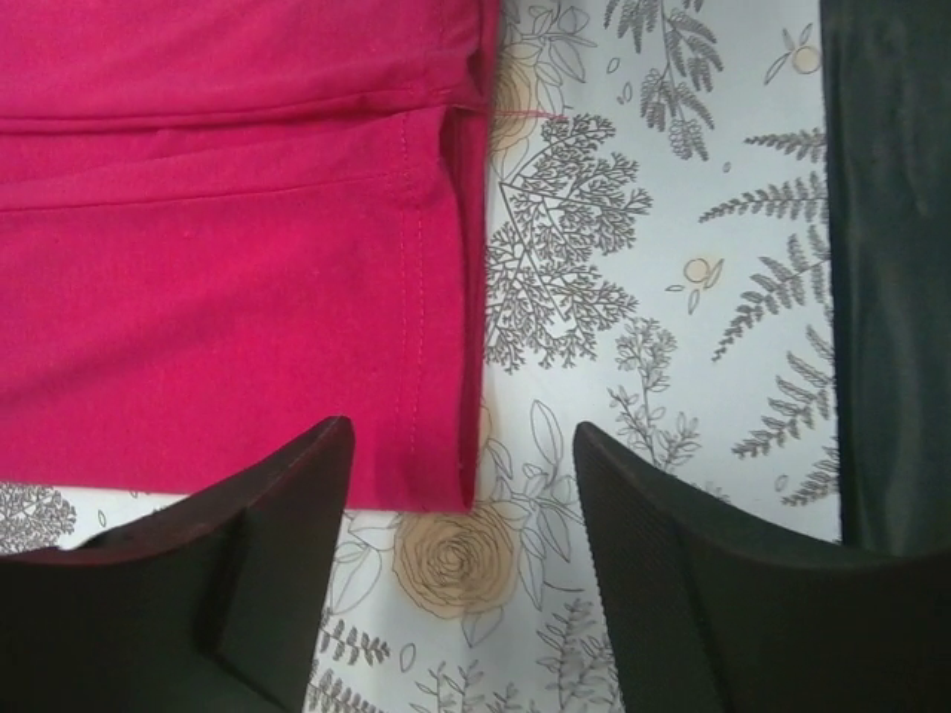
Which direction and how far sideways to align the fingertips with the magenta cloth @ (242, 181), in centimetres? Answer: Left 7 centimetres
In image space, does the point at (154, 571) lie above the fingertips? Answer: No
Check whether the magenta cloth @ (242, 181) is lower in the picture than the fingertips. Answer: No
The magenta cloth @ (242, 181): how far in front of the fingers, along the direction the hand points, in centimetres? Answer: 9 centimetres
